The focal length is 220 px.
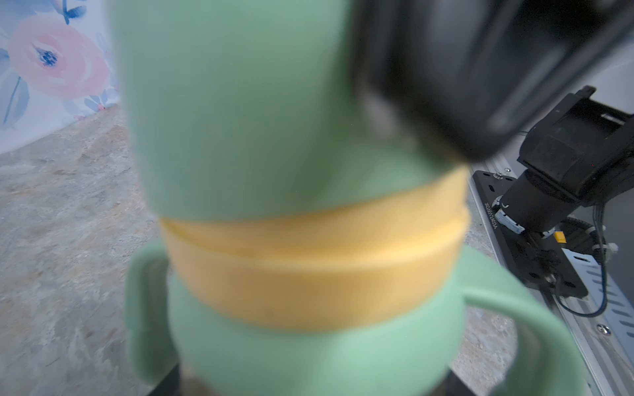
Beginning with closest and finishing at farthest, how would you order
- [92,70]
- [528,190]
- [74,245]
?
[74,245]
[528,190]
[92,70]

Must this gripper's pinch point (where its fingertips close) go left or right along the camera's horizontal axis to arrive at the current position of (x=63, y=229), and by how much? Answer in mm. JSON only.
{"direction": "left", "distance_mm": 286}

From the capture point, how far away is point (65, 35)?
0.405 meters

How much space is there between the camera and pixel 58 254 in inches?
9.21

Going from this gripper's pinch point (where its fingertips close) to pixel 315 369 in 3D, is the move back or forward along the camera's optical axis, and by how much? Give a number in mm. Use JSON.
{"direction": "back", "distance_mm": 46}

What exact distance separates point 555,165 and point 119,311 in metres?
0.449

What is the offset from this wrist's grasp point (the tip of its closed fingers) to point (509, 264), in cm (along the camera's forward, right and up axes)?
(16.5, 23.2, -1.9)

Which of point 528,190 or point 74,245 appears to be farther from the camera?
point 528,190

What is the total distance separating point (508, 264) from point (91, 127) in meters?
0.675

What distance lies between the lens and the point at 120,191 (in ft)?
0.985

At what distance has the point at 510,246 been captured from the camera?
0.271 m

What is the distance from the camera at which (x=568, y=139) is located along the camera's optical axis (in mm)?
220

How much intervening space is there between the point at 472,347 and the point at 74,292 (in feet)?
1.227

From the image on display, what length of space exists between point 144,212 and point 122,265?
6.9 centimetres

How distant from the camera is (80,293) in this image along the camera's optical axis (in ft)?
0.687

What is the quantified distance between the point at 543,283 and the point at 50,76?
0.793m

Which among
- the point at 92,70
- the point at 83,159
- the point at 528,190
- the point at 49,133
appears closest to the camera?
the point at 528,190

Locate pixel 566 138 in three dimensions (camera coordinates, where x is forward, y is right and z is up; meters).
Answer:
(0.221, 0.255, 0.059)

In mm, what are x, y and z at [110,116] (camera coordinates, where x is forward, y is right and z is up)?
(428, -390, 154)

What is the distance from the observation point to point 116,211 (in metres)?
0.276

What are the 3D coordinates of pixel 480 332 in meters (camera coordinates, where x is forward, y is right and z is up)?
(0.210, 0.159, -0.116)

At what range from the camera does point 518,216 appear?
0.280 metres

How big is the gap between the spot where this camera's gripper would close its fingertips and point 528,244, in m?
0.323

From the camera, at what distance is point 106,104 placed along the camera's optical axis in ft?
1.579

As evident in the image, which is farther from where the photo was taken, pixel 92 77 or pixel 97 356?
pixel 92 77

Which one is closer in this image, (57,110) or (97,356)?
(97,356)

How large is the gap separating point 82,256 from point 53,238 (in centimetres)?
4.9
